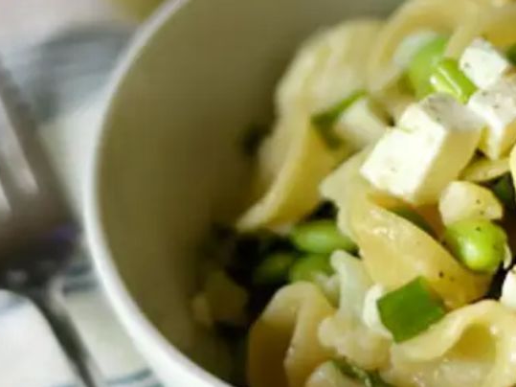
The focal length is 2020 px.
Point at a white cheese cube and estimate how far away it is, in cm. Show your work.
Pixel: (423, 149)
Opposite edges: (379, 189), (469, 111)
Span in pixels = √((469 − 379)² + (189 − 111)²) = 119 px
Actual span ≈ 2.2 cm
Depth = focal length × actual span / span in pixels = 2020 × 2.2 / 119 = 37.3 cm
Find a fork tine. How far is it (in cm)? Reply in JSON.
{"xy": [10, 122], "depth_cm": 44.0}
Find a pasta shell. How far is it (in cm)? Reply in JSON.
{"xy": [460, 365], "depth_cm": 35.9}
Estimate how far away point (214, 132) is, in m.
0.440
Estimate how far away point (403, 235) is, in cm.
36.6
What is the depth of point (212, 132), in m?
0.439
